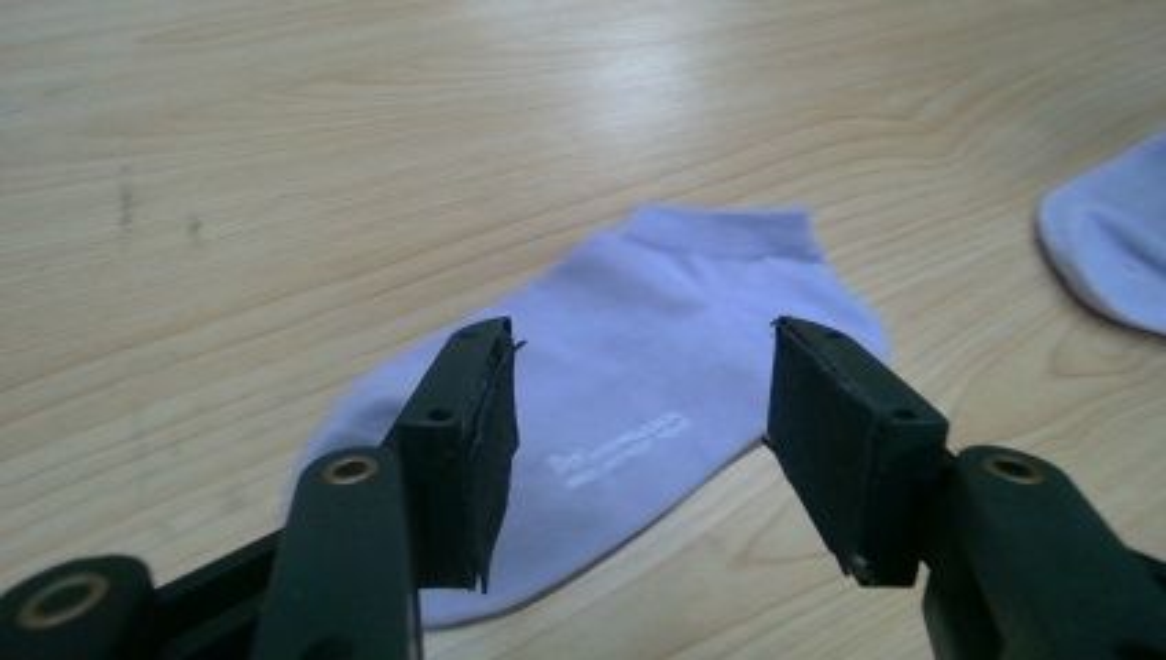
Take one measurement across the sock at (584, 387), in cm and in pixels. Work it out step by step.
True size ≈ 8.0 cm
Endpoints: (521, 290), (664, 509)
Apparent size = √((664 - 521)² + (509 - 290)²) = 262 px
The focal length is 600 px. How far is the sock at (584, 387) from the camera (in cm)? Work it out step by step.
Distance from the camera = focal length × true size / apparent size = 600 × 8.0 / 262 = 18.3 cm
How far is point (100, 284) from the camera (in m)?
0.19
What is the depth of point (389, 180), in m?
0.22
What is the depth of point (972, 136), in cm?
25.9
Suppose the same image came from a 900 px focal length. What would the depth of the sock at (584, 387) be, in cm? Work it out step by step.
Distance from the camera = focal length × true size / apparent size = 900 × 8.0 / 262 = 27.5 cm
